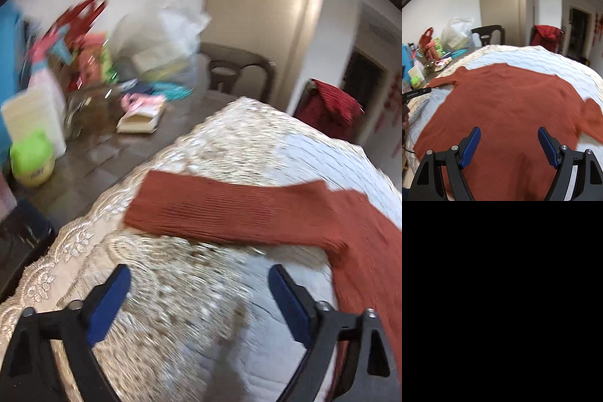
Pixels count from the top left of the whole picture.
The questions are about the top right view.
> how far away is the rust-red knitted sweater at [509, 99] from the camera in this shot
(a) 220 mm
(b) 118 mm
(c) 63 mm
a
> As seen in the photo, which lies farther from the camera: the surface at [481, 64] or the red garment at [546, 37]?
(a) the surface at [481, 64]
(b) the red garment at [546, 37]
b
> How far is the rust-red knitted sweater at [509, 99] to the pale quilted mat at [524, 58]?
(a) 266 mm
(b) 431 mm
(c) 699 mm
a
> Okay, the surface at [477, 36] versus the pale quilted mat at [524, 58]: which one's closer to the camera?
(a) the surface at [477, 36]
(b) the pale quilted mat at [524, 58]
b
> Less than 200 mm between the lens and the surface at [428, 80]?
(a) Yes
(b) No
b
> What distance separates the surface at [538, 182] from the camera?
(a) 61 mm
(b) 40 mm
(c) 147 mm
(d) 95 mm
d
